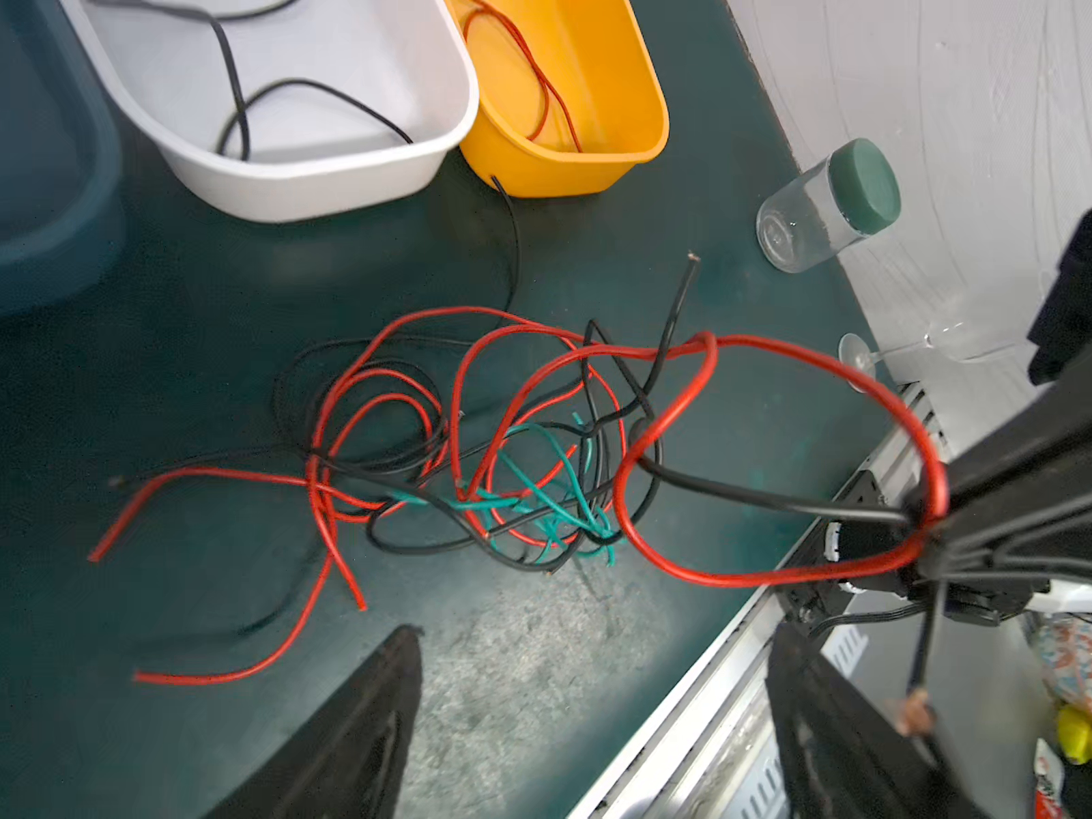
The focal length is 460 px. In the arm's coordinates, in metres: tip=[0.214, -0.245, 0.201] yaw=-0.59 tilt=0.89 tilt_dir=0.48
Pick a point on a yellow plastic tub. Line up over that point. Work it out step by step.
Yellow plastic tub: at (583, 35)
Spot straight below the gripper: (403, 584)
Gap right in the image: about 0.097 m
Gap up in the image: about 0.407 m
Image right, in the arm's axes = (cos(yaw), sin(yaw)) = (cos(-0.59), sin(-0.59)) = (0.831, -0.556)
Image up, in the arm's axes = (-sin(yaw), cos(yaw)) = (0.556, 0.831)
Move = gap right * image right + gap up * image up = 0.097 * (0.831, -0.556) + 0.407 * (0.556, 0.831) = (0.307, 0.284) m
Goal = tip + move = (0.214, -0.245) + (0.307, 0.284) = (0.521, 0.039) m
Length of the move = sqrt(0.307^2 + 0.284^2) = 0.418 m
Lined up before the move (within 0.02 m)? 0.418 >= 0.02, so no
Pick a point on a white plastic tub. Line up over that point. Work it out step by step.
White plastic tub: at (383, 49)
Spot straight below the gripper: (403, 584)
Gap right in the image: about -0.048 m
Gap up in the image: about 0.313 m
Image right, in the arm's axes = (cos(yaw), sin(yaw)) = (cos(-0.59), sin(-0.59)) = (0.831, -0.556)
Image up, in the arm's axes = (-sin(yaw), cos(yaw)) = (0.556, 0.831)
Move = gap right * image right + gap up * image up = -0.048 * (0.831, -0.556) + 0.313 * (0.556, 0.831) = (0.134, 0.287) m
Goal = tip + move = (0.214, -0.245) + (0.134, 0.287) = (0.348, 0.042) m
Length of the move = sqrt(0.134^2 + 0.287^2) = 0.317 m
Lined up before the move (within 0.02 m)? 0.317 >= 0.02, so no
